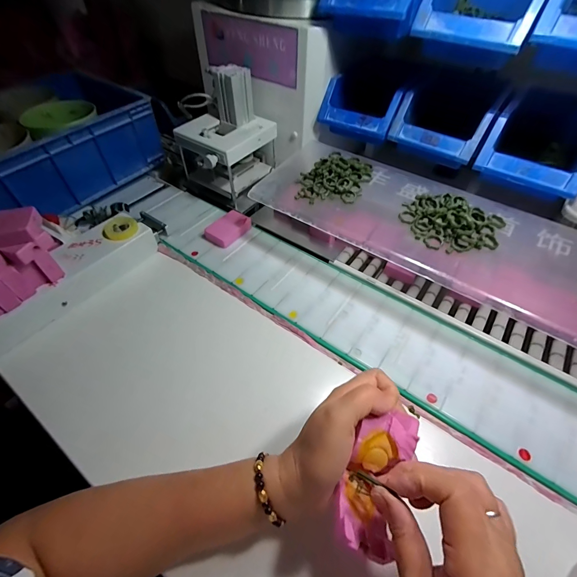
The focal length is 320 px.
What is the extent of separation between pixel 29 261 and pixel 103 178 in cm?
28.0

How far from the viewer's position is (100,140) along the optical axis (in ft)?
1.793

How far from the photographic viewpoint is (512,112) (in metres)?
0.417

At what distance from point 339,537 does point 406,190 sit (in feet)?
1.317

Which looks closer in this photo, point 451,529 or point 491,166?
point 451,529

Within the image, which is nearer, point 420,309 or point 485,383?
point 485,383

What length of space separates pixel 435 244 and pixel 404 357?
0.140 meters

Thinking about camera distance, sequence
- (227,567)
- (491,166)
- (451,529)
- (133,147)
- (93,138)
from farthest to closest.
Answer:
(133,147) > (93,138) > (491,166) > (227,567) > (451,529)

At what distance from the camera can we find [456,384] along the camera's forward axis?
14.25 inches

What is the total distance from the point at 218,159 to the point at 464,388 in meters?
0.470

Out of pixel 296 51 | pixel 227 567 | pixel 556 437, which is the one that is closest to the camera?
pixel 227 567

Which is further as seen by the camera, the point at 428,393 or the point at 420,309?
the point at 420,309

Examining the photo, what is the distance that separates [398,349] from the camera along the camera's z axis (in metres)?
0.392

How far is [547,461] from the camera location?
31.4cm

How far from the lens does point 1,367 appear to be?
15.34 inches

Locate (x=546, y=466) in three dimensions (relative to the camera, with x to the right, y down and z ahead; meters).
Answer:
(0.253, 0.175, 0.312)

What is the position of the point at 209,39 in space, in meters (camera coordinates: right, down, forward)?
(-0.135, -0.428, 0.545)

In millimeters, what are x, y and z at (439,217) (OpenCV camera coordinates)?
(183, -86, 383)

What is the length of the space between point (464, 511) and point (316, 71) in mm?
555

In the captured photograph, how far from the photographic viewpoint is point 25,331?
0.396 meters

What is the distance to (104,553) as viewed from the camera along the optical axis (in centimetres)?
22.0

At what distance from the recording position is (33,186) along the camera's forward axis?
498 millimetres

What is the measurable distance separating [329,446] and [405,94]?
0.474 meters
